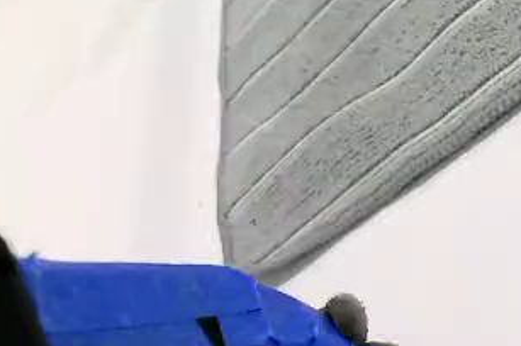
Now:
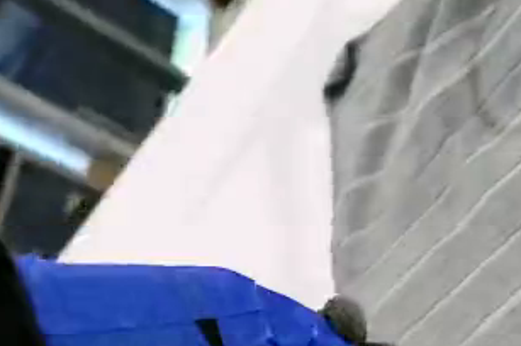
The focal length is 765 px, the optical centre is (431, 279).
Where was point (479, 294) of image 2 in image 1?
out of view
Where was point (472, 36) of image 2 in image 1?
out of view
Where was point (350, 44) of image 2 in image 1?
out of view
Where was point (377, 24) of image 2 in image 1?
out of view
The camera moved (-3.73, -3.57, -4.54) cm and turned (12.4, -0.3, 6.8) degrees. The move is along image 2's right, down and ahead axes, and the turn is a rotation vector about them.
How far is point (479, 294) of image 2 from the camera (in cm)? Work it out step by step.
Match in image 1: out of view, so can't triangulate
Estimated depth: about 26.4 cm
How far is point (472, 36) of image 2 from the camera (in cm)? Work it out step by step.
Match in image 1: out of view, so can't triangulate
Estimated depth: about 32.2 cm
